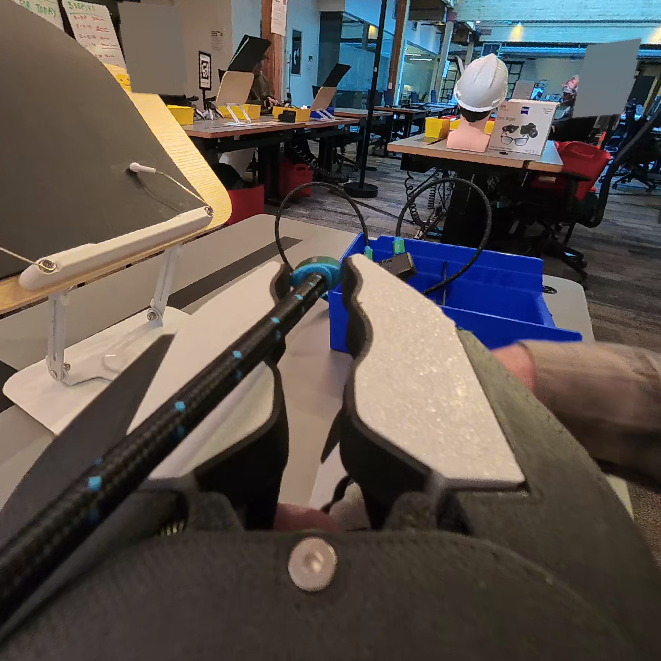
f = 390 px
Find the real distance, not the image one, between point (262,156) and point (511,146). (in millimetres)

approx 2151 mm

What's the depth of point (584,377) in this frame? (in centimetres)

It's roughly 28.1 cm from the lens.

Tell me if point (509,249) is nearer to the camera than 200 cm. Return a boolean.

false

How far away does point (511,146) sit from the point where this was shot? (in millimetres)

The camera is 1859 mm from point (511,146).

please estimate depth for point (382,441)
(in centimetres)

It's 7.0 cm away.

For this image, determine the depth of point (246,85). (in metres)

Depth: 2.586 m.

